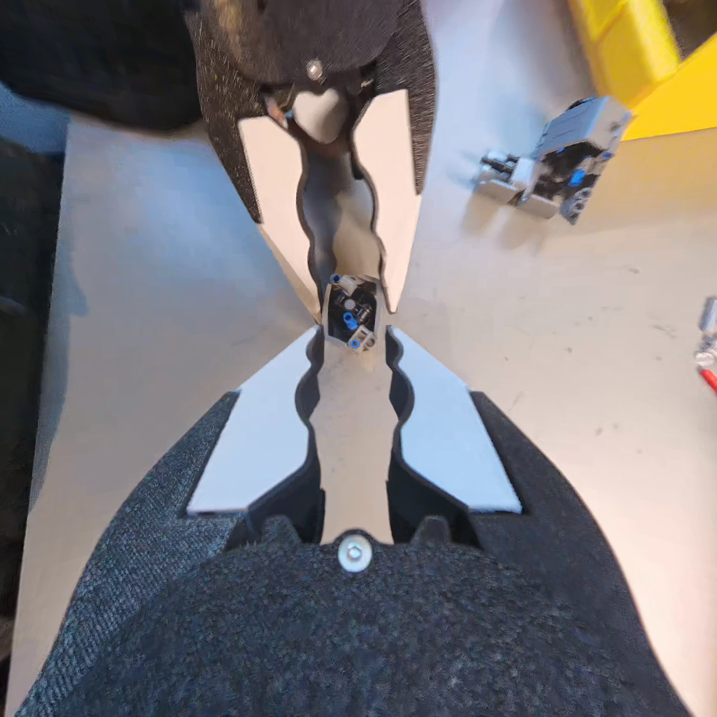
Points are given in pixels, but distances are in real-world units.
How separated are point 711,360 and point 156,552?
307 mm

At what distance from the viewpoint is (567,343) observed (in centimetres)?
20.2

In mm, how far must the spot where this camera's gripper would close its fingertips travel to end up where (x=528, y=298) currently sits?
132

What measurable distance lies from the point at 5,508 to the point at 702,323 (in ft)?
1.47

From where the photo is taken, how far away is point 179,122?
22.0 centimetres

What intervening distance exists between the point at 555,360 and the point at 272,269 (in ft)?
0.66

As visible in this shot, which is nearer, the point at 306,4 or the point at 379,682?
the point at 379,682

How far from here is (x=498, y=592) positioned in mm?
47

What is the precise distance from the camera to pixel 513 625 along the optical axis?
4.4cm

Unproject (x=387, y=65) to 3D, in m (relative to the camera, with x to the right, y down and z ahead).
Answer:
(0.012, -0.119, 0.122)

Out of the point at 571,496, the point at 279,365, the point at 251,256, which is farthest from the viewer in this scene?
the point at 251,256

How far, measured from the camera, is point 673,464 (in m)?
0.19

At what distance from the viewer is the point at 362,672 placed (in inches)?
1.56

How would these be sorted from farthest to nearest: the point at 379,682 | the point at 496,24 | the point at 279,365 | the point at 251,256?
1. the point at 496,24
2. the point at 251,256
3. the point at 279,365
4. the point at 379,682

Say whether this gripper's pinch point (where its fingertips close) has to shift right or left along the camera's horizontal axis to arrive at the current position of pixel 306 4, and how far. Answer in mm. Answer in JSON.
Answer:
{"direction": "left", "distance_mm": 19}

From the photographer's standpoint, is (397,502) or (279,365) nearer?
(397,502)

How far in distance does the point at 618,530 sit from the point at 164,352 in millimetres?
309

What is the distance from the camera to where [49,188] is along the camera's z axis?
0.21 meters

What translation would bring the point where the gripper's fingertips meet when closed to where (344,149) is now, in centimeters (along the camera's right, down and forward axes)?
(-0.9, -11.5, 3.5)

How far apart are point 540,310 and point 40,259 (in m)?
0.33

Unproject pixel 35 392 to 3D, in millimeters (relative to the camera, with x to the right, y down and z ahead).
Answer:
(-204, 22, 190)

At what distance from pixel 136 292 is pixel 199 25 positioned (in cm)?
15.4

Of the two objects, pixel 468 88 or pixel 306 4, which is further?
pixel 468 88

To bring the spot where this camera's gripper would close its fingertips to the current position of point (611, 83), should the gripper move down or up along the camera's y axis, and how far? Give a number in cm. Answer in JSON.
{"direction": "up", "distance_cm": 16.8}

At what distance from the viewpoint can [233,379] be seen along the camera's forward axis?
19.8cm

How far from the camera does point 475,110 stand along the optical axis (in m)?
0.23

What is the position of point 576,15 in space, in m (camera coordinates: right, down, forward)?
(0.167, -0.263, 0.230)
